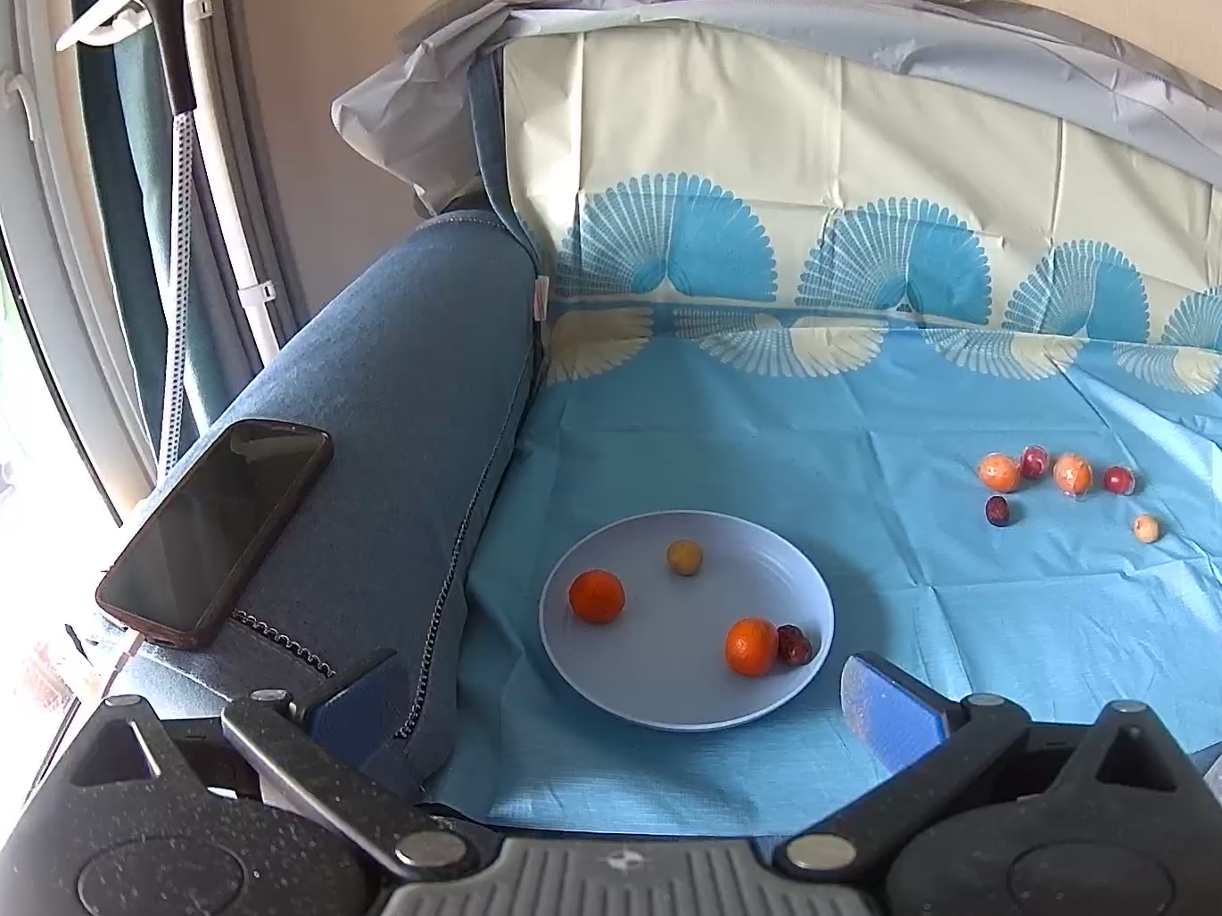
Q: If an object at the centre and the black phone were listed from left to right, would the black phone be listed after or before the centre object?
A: before
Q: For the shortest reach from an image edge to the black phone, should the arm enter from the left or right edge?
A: left
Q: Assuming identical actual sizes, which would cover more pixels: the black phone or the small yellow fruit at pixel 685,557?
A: the black phone
